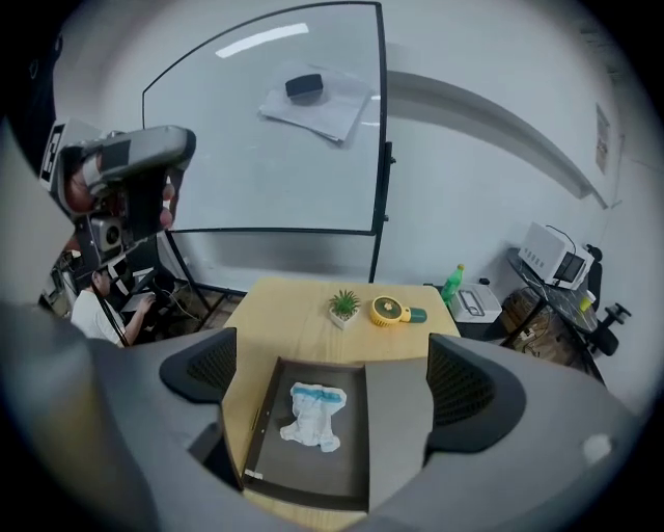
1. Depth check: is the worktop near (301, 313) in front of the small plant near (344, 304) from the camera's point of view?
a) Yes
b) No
b
